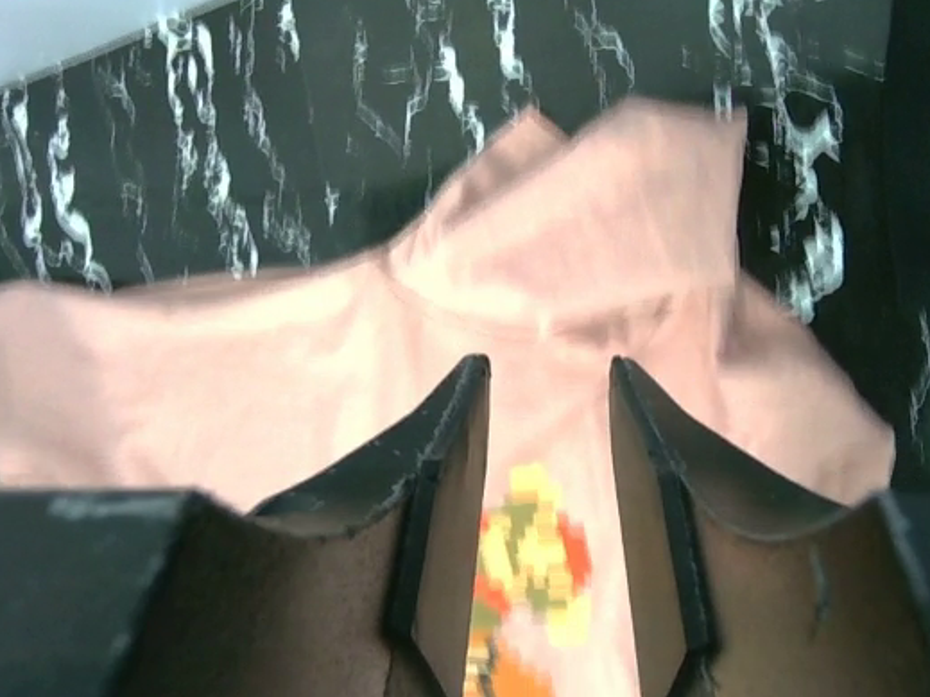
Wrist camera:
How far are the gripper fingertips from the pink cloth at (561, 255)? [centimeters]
17.0
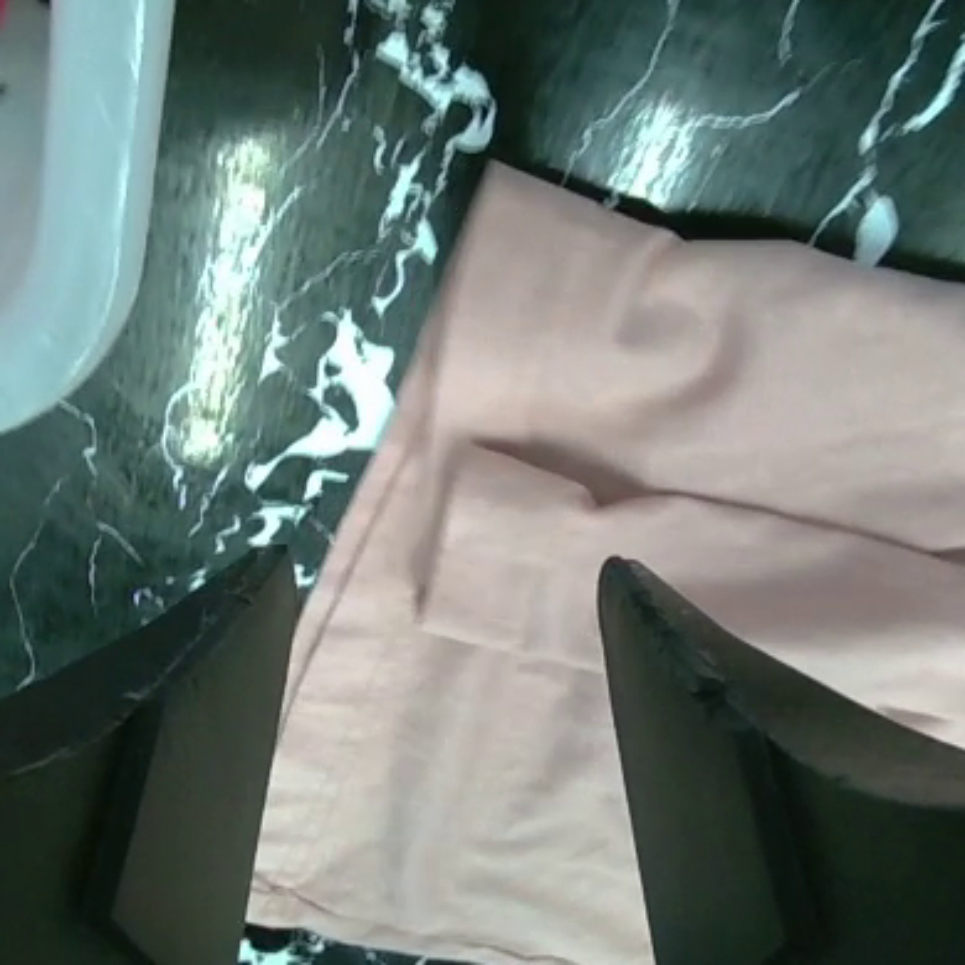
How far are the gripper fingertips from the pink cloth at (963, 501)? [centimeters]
15.9
